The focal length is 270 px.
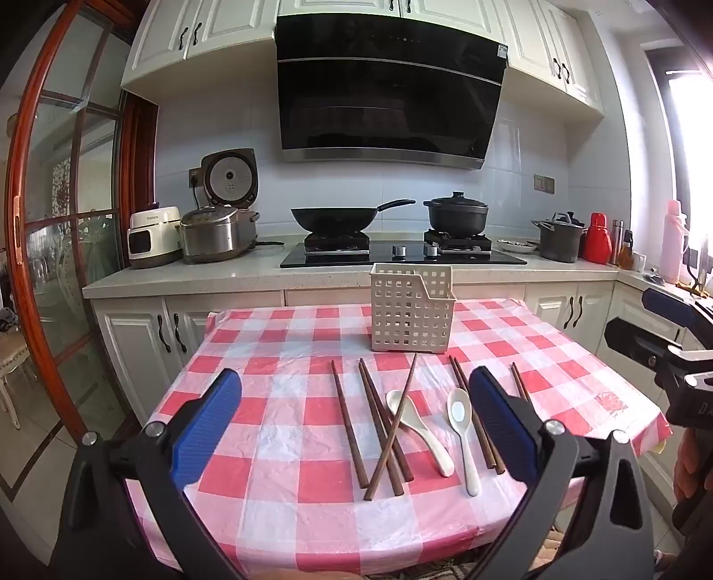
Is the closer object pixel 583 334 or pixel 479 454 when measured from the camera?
pixel 479 454

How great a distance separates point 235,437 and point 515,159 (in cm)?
163.4

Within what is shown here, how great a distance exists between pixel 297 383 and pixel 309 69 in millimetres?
1019

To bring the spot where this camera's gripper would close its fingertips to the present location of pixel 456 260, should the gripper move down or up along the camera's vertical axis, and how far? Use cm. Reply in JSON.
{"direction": "up", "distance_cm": 13.6}

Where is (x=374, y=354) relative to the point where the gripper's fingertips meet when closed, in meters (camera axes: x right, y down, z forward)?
(0.034, 0.073, 0.357)

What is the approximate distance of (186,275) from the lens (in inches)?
27.94

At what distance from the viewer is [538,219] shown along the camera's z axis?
1.30 meters

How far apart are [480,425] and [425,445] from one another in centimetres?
7.8

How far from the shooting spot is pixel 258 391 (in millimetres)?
380

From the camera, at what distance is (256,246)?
3.670 feet

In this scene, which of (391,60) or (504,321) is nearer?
(504,321)

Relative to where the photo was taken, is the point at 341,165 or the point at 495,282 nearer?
the point at 495,282

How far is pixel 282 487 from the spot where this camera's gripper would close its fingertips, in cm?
20.6

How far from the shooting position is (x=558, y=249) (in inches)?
34.29

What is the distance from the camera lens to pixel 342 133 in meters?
0.97

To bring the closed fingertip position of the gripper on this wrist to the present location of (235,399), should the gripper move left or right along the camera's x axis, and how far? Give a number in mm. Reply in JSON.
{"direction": "left", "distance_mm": 50}

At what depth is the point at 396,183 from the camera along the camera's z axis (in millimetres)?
1189

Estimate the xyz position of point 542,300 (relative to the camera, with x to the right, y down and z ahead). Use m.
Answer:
(0.645, 0.023, 0.795)

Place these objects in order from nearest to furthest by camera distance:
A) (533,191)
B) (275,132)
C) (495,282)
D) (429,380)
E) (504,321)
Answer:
(429,380) → (504,321) → (495,282) → (275,132) → (533,191)

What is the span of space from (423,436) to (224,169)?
1177mm

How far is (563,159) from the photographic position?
1185mm

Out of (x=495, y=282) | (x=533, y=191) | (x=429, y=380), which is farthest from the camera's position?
(x=533, y=191)

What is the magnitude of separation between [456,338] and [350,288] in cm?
30.0

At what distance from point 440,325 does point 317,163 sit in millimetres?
980

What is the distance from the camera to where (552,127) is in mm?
1120

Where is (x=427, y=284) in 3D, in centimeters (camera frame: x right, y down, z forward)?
(13.8, -1.8, 51.6)

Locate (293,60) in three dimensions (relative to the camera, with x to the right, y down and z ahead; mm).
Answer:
(-225, -848, 712)
